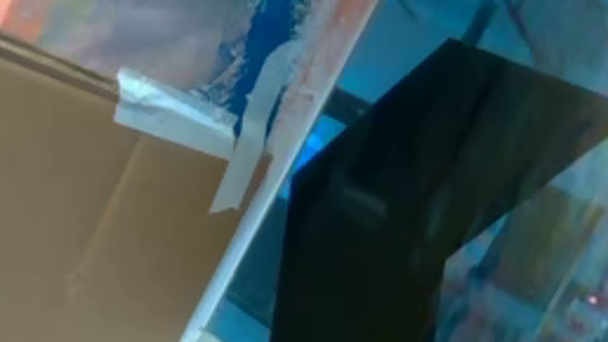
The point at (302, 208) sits 90.0 cm from the camera.
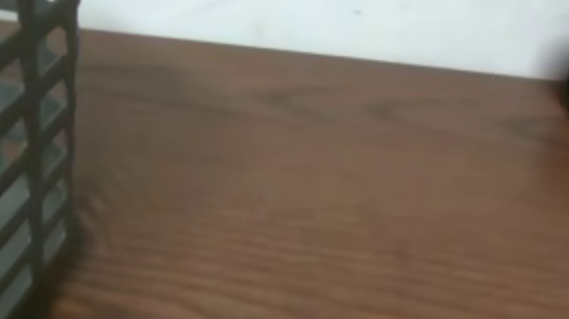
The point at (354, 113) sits 52.3 cm from the camera.
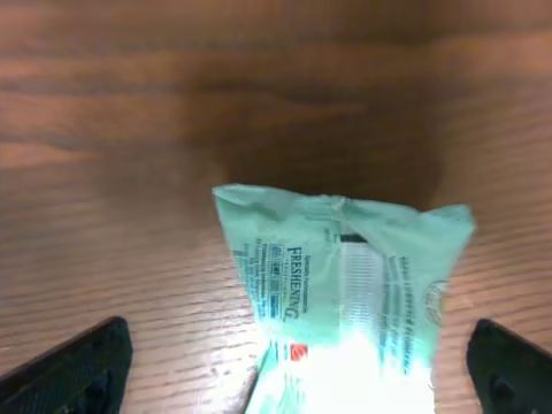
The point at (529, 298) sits 14.4 cm from the camera.
